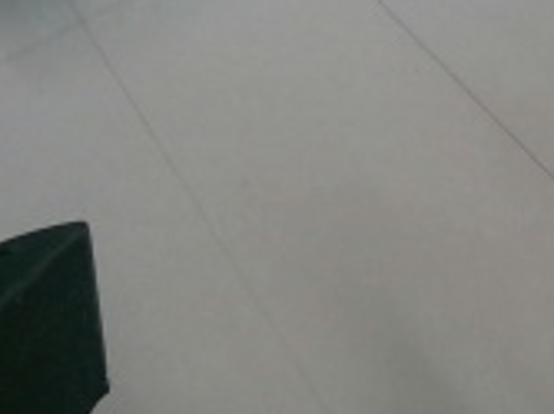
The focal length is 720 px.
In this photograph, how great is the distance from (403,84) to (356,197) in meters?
0.045

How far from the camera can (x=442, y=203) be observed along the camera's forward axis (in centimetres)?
20.7

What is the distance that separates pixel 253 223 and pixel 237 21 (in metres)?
0.084

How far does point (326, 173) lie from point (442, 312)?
2.25 inches

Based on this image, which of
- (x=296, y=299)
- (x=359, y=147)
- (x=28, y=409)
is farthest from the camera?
(x=359, y=147)

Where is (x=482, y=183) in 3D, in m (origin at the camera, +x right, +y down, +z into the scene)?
(0.061, -0.007, 0.208)

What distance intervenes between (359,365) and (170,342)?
53 millimetres

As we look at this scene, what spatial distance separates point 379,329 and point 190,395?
0.173ft

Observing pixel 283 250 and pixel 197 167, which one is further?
pixel 197 167

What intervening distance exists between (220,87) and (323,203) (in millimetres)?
60

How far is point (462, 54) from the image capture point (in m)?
0.234

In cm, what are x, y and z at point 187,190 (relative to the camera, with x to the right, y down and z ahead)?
(-2.7, -0.5, 22.7)

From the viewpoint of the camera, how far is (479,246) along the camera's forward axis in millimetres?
198

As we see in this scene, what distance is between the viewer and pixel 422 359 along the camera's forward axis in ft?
0.606

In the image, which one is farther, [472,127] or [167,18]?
[167,18]

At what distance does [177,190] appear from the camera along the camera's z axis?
228 millimetres

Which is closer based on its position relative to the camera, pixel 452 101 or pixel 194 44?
pixel 452 101

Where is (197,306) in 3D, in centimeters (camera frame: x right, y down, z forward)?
(-2.1, 2.8, 20.6)

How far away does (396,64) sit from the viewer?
0.237 m

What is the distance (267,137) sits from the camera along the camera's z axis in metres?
0.232

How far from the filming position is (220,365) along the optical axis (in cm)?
19.6

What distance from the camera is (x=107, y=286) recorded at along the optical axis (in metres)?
0.216

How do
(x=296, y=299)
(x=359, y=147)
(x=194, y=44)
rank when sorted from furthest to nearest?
(x=194, y=44) → (x=359, y=147) → (x=296, y=299)
